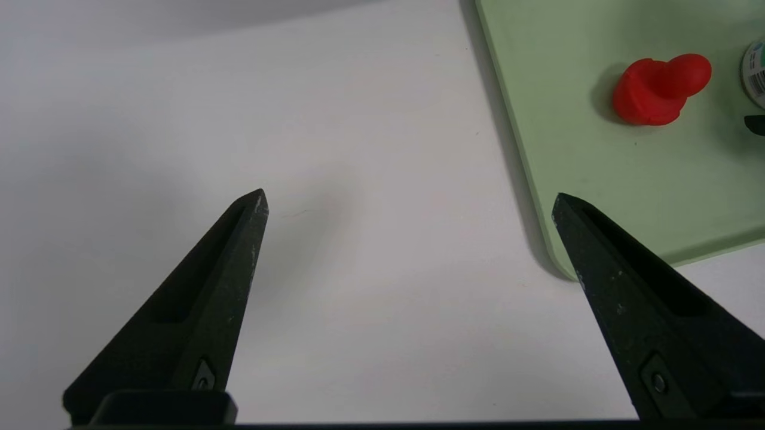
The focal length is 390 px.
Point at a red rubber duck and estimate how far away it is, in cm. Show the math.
Position in the image: (657, 84)
Opposite edges: (659, 61), (666, 124)
Span in the image = sqrt((666 - 659)^2 + (124 - 61)^2) = 63 px
Real span ≈ 4.0 cm
Depth = focal length * real span / span in the image = 390 * 4.0 / 63 = 24.8 cm
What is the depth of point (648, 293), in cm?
8.1
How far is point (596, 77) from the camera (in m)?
0.27
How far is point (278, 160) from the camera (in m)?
0.24
